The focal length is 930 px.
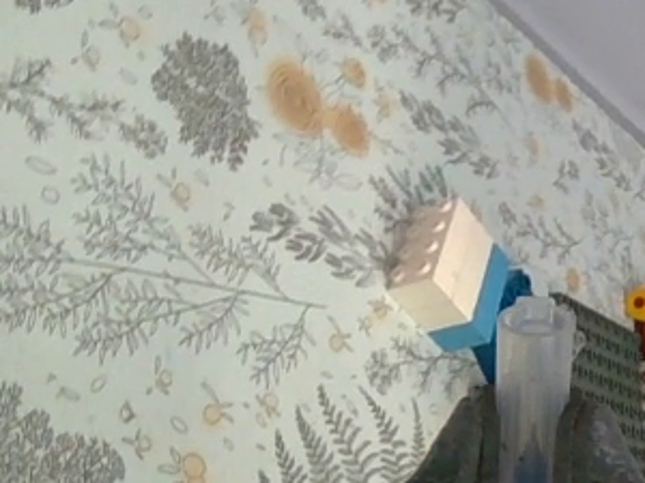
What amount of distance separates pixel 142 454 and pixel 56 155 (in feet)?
0.389

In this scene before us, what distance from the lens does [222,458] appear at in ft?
1.326

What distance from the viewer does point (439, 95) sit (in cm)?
60.6

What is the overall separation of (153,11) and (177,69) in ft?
0.087

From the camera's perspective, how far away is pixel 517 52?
27.88 inches

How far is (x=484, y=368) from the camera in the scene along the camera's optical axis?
1.845 feet

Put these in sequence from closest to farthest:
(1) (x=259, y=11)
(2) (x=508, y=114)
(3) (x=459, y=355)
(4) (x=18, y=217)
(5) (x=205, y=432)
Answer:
1. (4) (x=18, y=217)
2. (5) (x=205, y=432)
3. (1) (x=259, y=11)
4. (3) (x=459, y=355)
5. (2) (x=508, y=114)

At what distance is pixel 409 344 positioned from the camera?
51.7 centimetres

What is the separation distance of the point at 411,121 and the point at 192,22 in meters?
0.163

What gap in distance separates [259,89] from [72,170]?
4.74 inches

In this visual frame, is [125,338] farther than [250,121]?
No

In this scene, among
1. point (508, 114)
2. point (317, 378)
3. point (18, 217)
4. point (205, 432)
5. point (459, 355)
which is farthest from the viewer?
point (508, 114)

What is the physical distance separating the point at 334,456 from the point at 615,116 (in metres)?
0.515

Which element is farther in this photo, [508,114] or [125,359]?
[508,114]

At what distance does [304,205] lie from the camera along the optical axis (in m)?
0.483

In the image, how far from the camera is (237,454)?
0.411m

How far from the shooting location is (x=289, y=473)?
1.409 ft

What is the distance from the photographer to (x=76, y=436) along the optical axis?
360mm

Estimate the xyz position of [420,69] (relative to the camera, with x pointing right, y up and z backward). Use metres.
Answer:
(0.063, 0.108, -0.596)

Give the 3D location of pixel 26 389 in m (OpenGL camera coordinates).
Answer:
(-0.100, -0.053, -0.353)

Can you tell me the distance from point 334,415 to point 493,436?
34.5cm

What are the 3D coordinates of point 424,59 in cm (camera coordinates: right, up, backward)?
(6.7, 11.7, -60.5)

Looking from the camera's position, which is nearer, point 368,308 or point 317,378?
point 317,378
